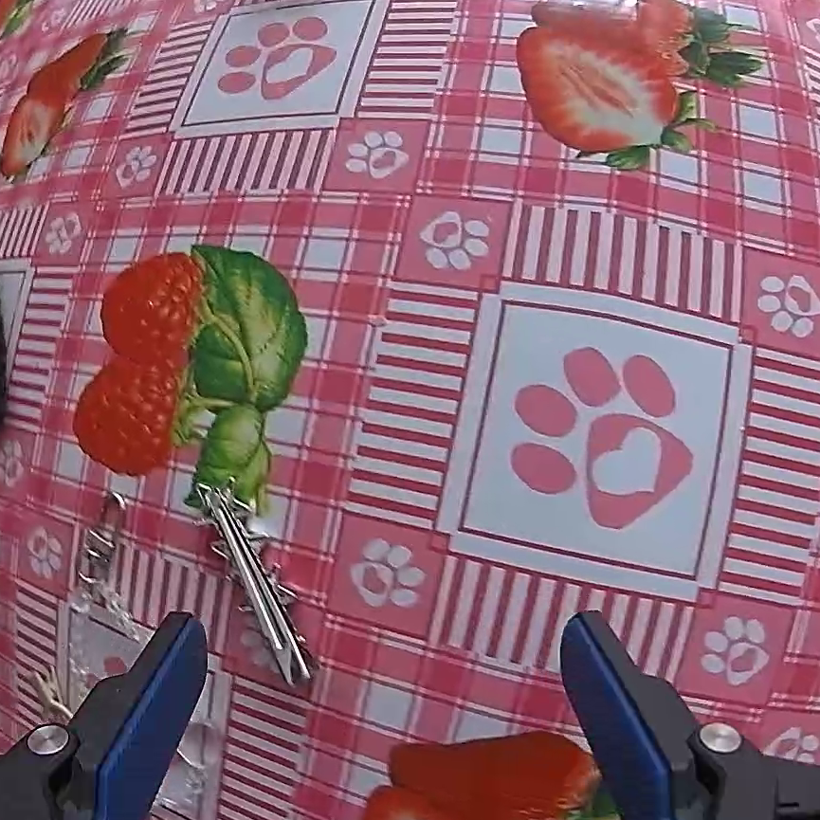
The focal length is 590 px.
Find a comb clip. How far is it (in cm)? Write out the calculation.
Location: (256, 583)
Endpoints: (211, 485), (308, 687)
Size in pixels = √((308 - 211)² + (687 - 485)²) = 224 px
Actual size ≈ 6.3 cm
Distance = focal length · actual size / size in pixels = 590 · 6.3 / 224 = 16.6 cm
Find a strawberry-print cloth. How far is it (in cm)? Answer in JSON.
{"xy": [588, 393], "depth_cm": 14.2}
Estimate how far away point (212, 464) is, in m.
0.17
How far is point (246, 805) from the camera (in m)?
0.16
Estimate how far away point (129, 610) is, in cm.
17.8
